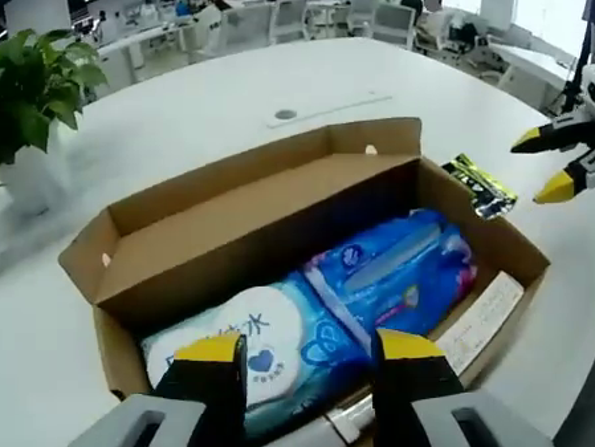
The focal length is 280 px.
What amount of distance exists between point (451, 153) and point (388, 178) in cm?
24.4

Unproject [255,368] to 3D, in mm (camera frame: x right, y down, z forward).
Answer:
(-25, 84, 146)

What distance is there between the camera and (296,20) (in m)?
2.079

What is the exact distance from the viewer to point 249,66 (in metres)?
0.718

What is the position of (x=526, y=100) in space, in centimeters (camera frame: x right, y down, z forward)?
(219.8, -115.6, 181.8)

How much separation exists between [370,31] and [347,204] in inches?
121.23

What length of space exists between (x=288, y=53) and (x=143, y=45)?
15.984 ft

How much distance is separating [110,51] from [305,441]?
313.6cm

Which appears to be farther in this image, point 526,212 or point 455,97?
point 455,97

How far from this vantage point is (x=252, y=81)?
0.618 metres

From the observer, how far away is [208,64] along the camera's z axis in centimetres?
78.6

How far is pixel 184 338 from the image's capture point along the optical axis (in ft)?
0.535

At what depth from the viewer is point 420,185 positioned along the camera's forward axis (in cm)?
24.2

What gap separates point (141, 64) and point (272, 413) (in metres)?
5.310

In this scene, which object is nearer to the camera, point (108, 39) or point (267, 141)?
point (267, 141)

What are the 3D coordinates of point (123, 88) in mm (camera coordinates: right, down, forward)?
(-1799, -1367, 2239)

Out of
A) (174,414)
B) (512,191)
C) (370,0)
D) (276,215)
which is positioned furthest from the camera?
(370,0)

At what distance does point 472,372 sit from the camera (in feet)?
0.408

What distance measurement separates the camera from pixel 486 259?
20.1 cm

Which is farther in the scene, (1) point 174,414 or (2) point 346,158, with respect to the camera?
(2) point 346,158

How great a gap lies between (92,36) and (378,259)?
18.875 feet

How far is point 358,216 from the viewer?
0.231 metres

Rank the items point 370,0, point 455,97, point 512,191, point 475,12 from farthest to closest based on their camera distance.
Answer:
point 475,12, point 370,0, point 455,97, point 512,191
